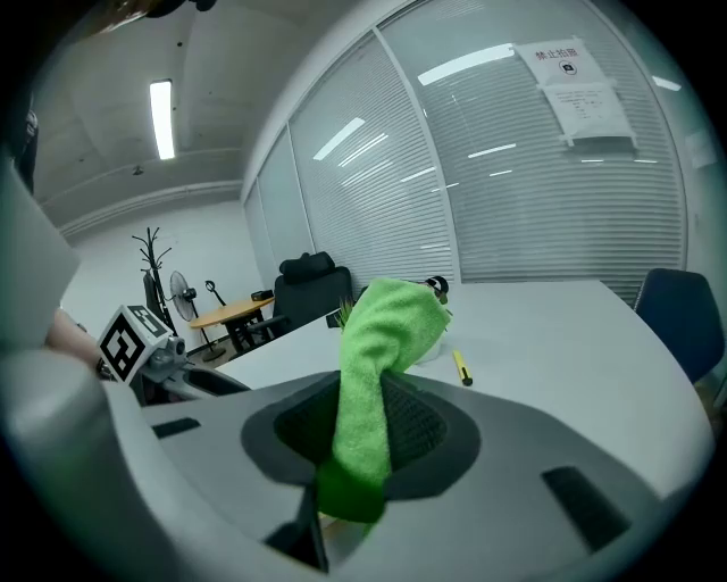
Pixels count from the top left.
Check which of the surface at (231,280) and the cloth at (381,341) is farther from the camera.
The surface at (231,280)
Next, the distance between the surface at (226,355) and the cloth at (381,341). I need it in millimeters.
About 2927 millimeters
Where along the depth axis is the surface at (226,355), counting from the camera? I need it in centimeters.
About 202.7 centimeters
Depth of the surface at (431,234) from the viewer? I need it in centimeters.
About 74.1 centimeters
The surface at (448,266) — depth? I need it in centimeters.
About 73.4 centimeters
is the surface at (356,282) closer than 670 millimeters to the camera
No
